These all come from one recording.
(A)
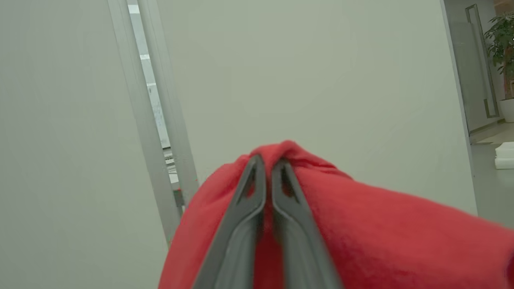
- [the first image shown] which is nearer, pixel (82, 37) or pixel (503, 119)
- Looks like pixel (82, 37).
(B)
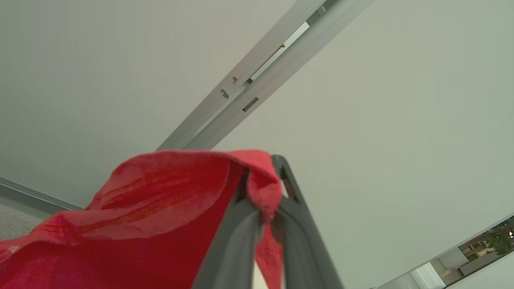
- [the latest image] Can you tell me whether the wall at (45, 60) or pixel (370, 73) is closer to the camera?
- It looks like the wall at (45, 60) is nearer.
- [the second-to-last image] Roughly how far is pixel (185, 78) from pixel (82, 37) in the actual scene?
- It's about 7.5 in.
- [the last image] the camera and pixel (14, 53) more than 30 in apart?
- no
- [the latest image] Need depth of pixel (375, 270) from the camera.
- I'd say 34.0 in.
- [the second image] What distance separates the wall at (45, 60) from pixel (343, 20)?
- Best guess: 17.4 in.
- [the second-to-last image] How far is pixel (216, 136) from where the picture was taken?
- 22.2 in, roughly.
